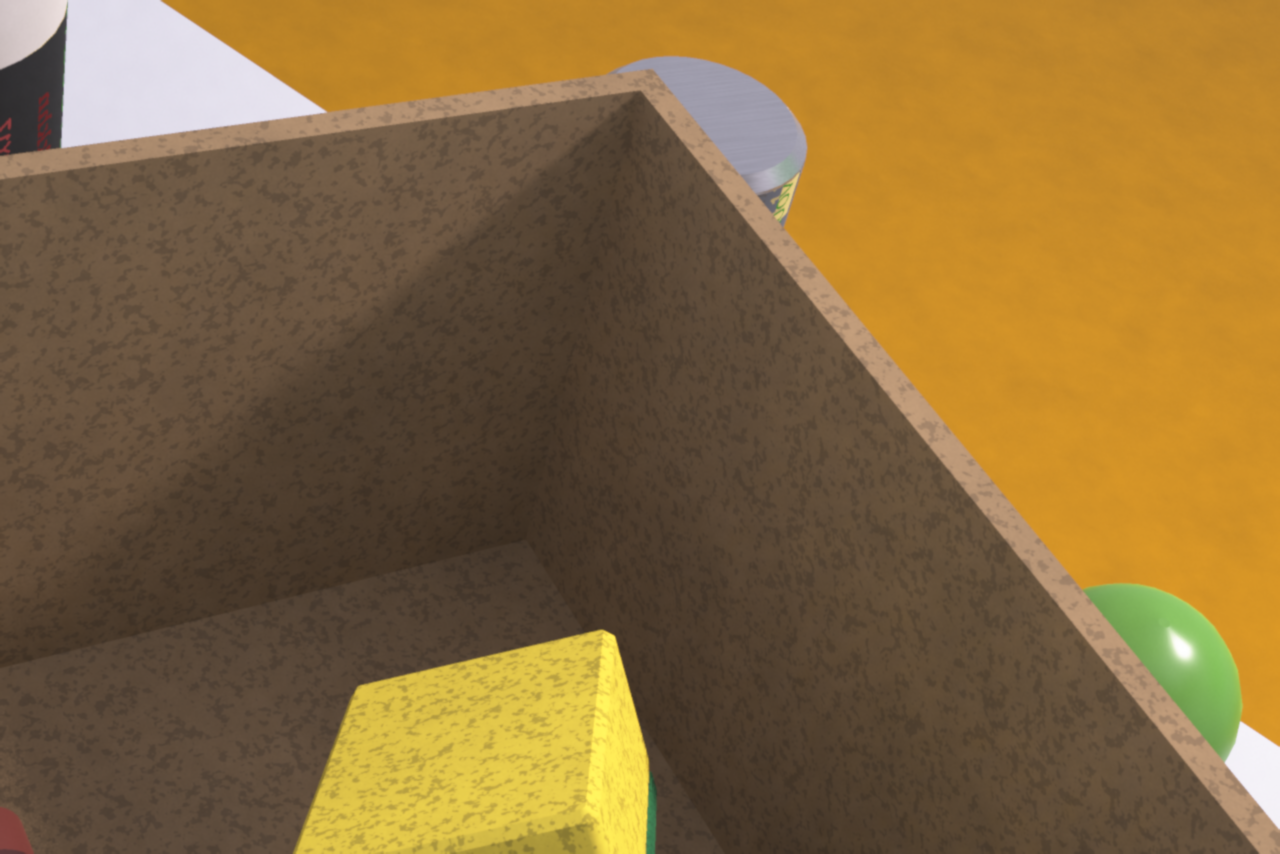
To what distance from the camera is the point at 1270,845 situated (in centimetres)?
42.6

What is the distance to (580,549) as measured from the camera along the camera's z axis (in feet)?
2.125

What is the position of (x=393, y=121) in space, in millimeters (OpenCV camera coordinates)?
(-59, -73, 536)

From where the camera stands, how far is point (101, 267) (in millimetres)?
521

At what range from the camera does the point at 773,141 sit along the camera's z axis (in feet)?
2.131

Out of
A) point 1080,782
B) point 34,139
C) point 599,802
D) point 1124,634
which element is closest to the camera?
point 599,802

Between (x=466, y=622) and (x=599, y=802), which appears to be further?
(x=466, y=622)

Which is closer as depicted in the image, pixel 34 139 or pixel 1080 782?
pixel 1080 782

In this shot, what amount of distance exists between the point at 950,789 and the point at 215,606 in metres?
0.227

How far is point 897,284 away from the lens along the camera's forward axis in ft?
7.532

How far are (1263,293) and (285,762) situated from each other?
1.996 m

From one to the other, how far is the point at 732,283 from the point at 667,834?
0.523 ft

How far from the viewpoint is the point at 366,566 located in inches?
25.56

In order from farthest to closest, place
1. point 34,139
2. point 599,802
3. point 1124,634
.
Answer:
point 1124,634 → point 34,139 → point 599,802

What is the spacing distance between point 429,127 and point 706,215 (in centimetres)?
7.1

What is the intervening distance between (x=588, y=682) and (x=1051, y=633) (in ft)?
0.320

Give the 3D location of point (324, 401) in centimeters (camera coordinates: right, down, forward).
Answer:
(-8.4, -0.7, 59.1)

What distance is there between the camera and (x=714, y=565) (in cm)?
58.2

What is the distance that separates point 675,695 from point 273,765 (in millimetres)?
111

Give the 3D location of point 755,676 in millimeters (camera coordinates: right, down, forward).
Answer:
(30, 64, 575)

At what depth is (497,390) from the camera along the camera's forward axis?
62.3 cm

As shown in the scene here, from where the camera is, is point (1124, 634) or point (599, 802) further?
point (1124, 634)

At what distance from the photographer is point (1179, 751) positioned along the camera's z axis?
439 mm
